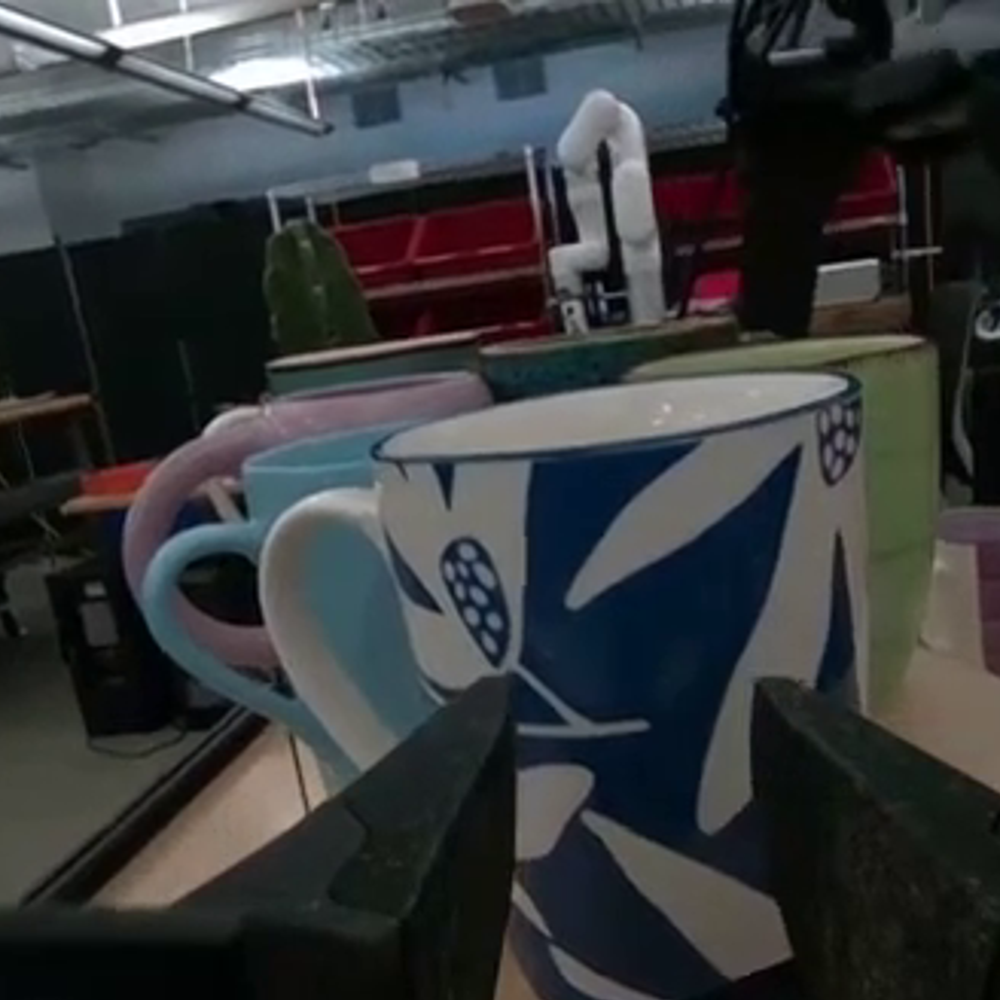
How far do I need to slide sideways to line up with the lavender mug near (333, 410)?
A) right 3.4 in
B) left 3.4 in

B

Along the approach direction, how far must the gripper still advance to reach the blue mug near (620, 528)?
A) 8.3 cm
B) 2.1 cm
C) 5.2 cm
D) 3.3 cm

D

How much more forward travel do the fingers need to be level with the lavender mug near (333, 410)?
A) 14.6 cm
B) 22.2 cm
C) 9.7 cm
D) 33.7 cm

B

